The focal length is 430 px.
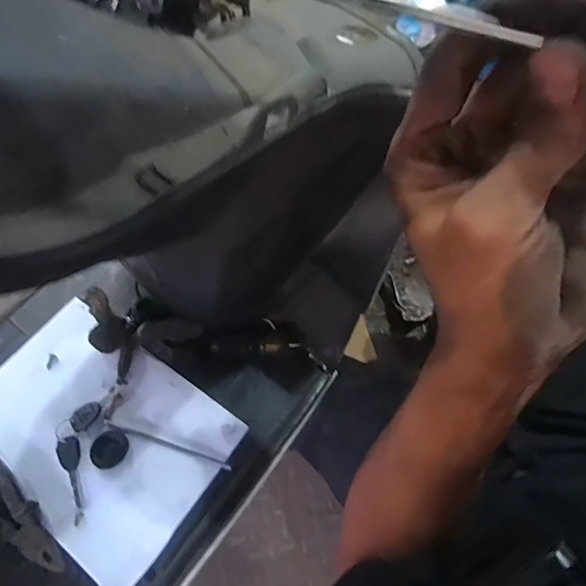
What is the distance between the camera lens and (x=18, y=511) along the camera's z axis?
1.486ft

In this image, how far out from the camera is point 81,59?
14.8 cm

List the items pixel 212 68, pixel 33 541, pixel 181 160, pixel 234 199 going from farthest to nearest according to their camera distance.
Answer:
1. pixel 33 541
2. pixel 234 199
3. pixel 212 68
4. pixel 181 160

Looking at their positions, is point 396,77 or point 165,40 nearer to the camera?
point 165,40

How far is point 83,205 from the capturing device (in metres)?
0.146

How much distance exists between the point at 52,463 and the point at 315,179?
1.432ft

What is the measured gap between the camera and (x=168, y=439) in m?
0.486

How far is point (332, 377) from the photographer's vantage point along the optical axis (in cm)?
56.2

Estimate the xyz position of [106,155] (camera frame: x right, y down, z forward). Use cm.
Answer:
(-6.5, -4.8, 14.9)

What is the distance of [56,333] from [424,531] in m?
0.497

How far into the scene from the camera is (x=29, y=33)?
5.44 inches

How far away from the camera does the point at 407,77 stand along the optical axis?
453mm

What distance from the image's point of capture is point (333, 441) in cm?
65.3

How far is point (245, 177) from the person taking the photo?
27.4cm

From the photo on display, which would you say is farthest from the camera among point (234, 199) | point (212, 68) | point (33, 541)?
point (33, 541)

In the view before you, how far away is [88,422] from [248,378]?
190 mm

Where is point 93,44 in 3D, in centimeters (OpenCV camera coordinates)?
(-7.2, -9.0, 15.5)

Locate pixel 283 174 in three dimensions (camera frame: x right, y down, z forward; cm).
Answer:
(-0.6, -7.7, 27.9)

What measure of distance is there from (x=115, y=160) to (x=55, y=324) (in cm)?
49.2

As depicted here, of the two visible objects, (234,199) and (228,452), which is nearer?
(234,199)

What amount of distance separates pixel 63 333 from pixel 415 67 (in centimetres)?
53.3

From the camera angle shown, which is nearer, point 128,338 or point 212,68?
point 212,68

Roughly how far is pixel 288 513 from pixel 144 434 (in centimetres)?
44.3
